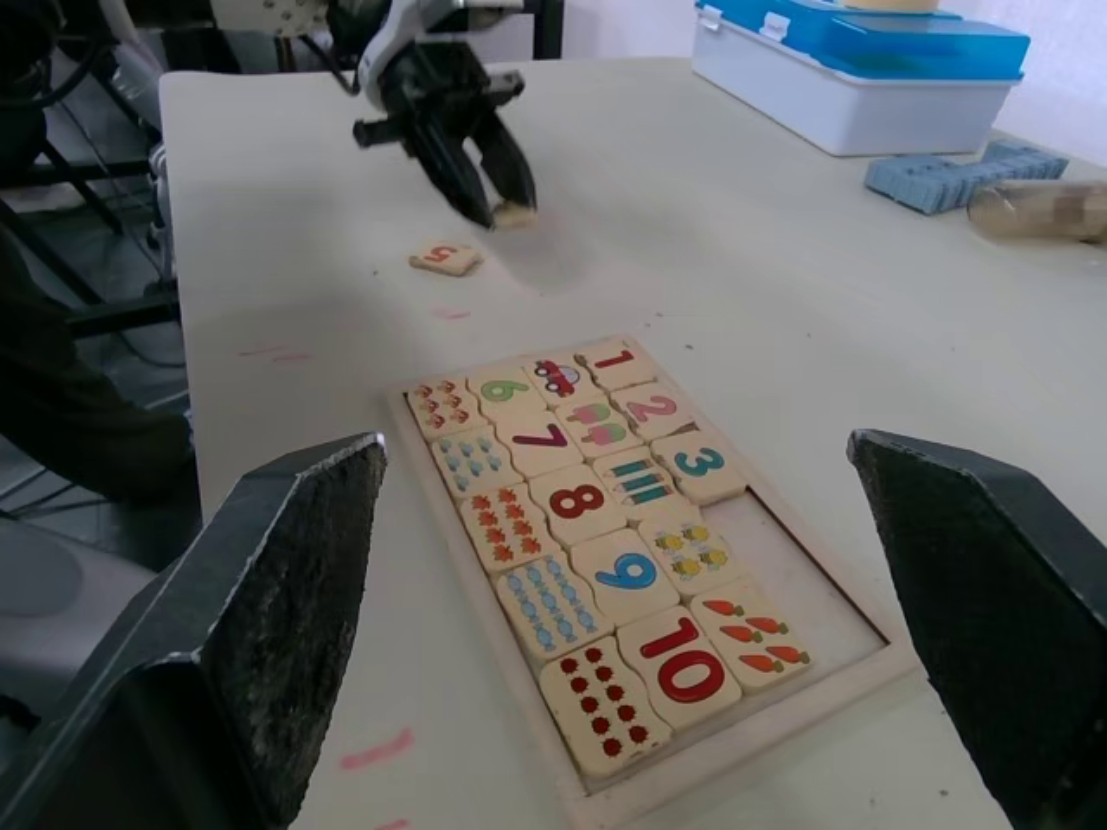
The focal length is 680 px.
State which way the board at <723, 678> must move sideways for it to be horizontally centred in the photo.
Left
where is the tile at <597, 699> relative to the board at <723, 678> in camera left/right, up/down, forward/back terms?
Left by 3.9 cm, down by 0.3 cm, back by 0.7 cm
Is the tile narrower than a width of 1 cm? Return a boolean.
False
